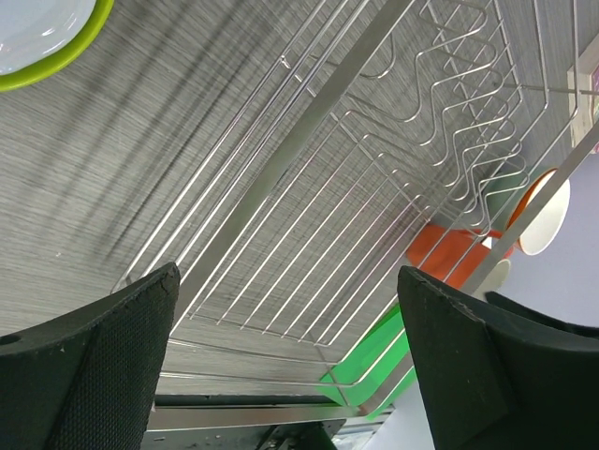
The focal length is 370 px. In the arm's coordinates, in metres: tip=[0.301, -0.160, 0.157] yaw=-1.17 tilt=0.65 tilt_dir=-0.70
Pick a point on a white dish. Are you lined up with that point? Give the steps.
White dish: at (36, 27)
Going straight down, the gripper lands at: (173, 155)
Offset right in the image ~ -0.054 m
Offset up in the image ~ 0.082 m
Image right, in the arm's axes = (cos(yaw), sin(yaw)) = (cos(-1.17), sin(-1.17)) = (0.390, -0.921)
Image up, in the arm's axes = (-sin(yaw), cos(yaw)) = (0.921, 0.390)
Move = offset right * image right + offset up * image up = -0.054 * (0.390, -0.921) + 0.082 * (0.921, 0.390) = (0.054, 0.082) m
Target = tip + move = (0.301, -0.160) + (0.054, 0.082) = (0.355, -0.078) m
Length of the move = sqrt(0.054**2 + 0.082**2) = 0.098 m
Lined up (within 0.02 m)? 0.098 >= 0.02, so no
